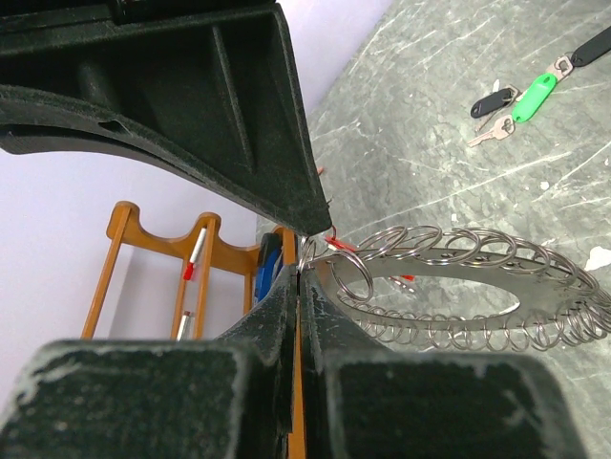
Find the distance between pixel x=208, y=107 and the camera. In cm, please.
Around 12.3 centimeters.
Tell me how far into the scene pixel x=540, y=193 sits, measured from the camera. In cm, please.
Its depth is about 32.9 centimeters.
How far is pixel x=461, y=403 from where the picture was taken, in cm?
Roughly 3.1 centimeters.
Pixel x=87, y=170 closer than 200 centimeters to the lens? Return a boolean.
true
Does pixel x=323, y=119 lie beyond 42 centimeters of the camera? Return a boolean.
true
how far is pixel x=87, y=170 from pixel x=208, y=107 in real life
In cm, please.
About 75.9 centimeters.
